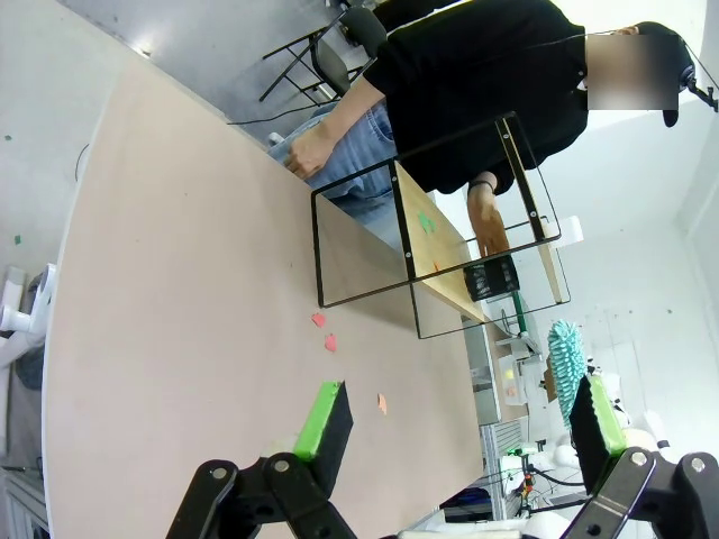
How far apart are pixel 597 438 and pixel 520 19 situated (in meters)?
0.890

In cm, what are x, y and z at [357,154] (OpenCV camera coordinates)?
(1.8, -29.1, 92.9)

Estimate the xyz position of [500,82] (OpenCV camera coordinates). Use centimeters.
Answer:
(32.9, -43.0, 78.3)

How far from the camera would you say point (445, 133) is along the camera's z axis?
87.5cm

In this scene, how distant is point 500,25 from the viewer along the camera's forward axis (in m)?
0.706

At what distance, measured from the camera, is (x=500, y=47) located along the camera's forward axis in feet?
2.417

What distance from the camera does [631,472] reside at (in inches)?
2.92

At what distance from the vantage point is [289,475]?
0.093m

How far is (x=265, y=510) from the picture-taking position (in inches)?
3.69

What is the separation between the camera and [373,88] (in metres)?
0.837

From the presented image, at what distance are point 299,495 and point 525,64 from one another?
924 mm

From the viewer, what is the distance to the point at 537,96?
0.787 metres

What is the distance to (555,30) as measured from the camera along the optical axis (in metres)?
0.695

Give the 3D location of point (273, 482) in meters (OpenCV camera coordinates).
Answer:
(-0.019, 0.050, 0.091)

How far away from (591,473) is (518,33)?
89.3cm
